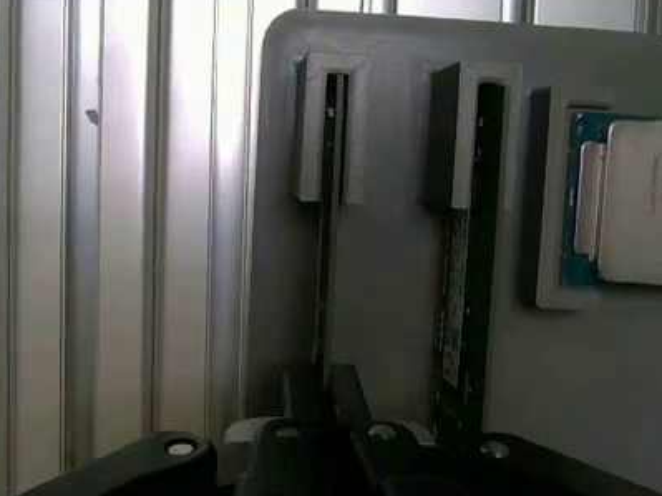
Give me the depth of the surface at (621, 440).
19.6 cm

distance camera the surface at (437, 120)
16.9 cm

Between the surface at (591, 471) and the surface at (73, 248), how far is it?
13.5 cm

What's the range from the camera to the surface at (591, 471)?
10.3 cm

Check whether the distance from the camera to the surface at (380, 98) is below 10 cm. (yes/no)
No

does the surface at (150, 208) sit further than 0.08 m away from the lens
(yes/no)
Yes

